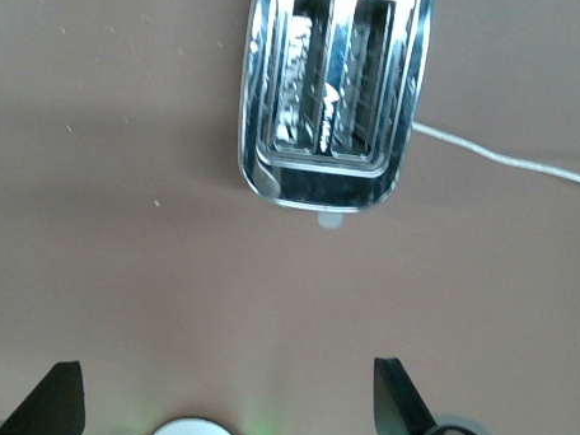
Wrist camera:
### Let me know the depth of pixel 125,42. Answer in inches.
Looks like 22.6 inches.

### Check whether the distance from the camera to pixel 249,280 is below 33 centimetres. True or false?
false

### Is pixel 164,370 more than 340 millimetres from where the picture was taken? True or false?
true

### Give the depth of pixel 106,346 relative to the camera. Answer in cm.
That's 71.1 centimetres.

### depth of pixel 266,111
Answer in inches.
17.1 inches.

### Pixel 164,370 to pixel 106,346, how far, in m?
It's about 0.092 metres.

